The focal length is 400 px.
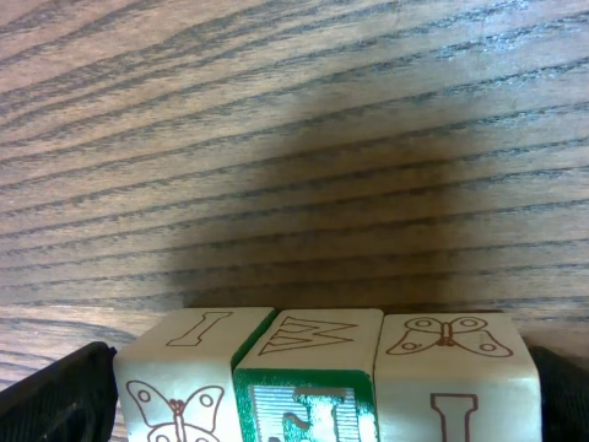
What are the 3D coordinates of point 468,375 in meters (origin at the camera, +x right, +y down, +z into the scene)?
(0.032, 0.029, 0.071)

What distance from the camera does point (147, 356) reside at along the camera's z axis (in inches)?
3.51

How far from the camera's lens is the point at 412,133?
94mm

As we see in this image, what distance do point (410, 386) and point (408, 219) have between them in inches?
1.60

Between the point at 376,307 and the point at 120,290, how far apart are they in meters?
0.079

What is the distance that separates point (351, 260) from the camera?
0.105 metres

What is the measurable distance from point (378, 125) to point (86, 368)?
0.083 meters

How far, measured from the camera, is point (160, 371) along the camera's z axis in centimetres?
8.7

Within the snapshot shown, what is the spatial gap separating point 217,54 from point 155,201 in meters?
0.045

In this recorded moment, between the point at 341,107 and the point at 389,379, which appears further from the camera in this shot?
the point at 341,107

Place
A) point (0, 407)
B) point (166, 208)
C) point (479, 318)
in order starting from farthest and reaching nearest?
point (166, 208) > point (479, 318) > point (0, 407)

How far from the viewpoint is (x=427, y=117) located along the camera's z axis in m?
0.093

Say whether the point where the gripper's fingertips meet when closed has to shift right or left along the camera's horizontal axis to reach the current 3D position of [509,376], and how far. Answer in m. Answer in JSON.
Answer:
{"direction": "right", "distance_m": 0.031}

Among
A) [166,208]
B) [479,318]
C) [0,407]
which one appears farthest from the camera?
[166,208]

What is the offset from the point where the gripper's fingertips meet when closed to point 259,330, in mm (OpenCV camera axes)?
(-16, -7, 5)

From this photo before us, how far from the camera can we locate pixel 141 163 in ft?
0.387

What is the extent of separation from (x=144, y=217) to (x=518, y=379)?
104 mm

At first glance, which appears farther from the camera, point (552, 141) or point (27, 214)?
point (27, 214)

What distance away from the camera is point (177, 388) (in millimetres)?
87

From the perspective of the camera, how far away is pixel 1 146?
0.431ft

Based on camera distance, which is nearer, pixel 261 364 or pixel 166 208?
pixel 261 364

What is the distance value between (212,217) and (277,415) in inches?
2.19

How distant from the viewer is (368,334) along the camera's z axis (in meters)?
0.091

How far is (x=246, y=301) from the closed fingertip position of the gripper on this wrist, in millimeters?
33

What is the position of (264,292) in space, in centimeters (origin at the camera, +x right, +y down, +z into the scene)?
(-0.8, 2.0, 11.4)

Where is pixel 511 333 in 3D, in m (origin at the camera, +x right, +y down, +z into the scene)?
(0.047, 0.024, 0.083)

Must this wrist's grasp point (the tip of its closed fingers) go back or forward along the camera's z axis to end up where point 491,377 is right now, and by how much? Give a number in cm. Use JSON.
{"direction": "back", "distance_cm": 2.5}
